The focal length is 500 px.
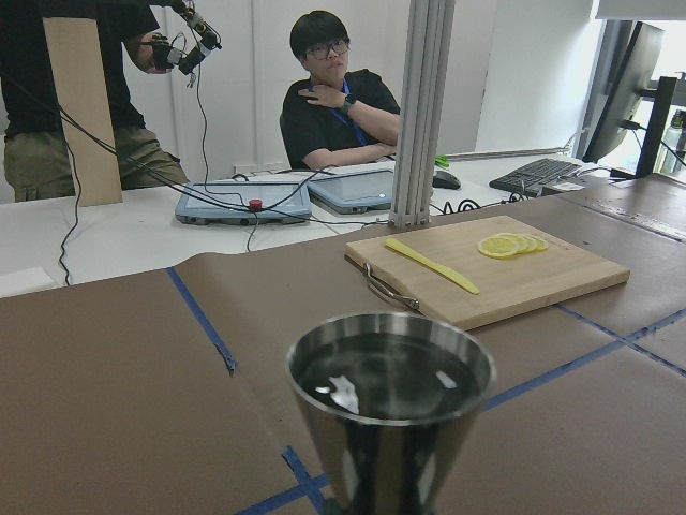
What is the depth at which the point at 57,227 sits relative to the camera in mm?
1021

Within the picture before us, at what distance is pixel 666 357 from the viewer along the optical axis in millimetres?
537

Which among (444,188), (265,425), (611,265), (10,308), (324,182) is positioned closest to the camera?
(265,425)

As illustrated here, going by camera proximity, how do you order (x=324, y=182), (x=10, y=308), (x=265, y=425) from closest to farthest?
1. (x=265, y=425)
2. (x=10, y=308)
3. (x=324, y=182)

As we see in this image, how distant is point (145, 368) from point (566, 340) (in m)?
0.446

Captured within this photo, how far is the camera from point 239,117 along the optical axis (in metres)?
2.594

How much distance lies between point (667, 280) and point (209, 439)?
2.171ft

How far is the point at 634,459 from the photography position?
40.4cm

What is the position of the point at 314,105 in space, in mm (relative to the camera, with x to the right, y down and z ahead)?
(-105, -558, 1800)

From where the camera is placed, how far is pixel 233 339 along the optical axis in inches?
20.73

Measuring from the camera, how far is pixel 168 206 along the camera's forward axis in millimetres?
1165

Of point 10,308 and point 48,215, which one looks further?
point 48,215

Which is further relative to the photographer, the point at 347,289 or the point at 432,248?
the point at 432,248

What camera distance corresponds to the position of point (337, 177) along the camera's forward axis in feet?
4.430

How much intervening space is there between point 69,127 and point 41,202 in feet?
0.668

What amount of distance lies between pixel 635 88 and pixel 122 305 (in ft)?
4.223

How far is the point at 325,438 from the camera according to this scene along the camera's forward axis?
18.6 centimetres

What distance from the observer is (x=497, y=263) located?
2.263 ft

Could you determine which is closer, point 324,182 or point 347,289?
point 347,289

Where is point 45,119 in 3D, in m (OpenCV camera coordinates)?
(-0.821, -0.388, 1.369)

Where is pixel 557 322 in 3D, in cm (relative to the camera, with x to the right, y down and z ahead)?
(25.4, 7.4, 59.1)

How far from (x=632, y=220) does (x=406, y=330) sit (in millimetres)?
893

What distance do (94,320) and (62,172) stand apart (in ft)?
3.236
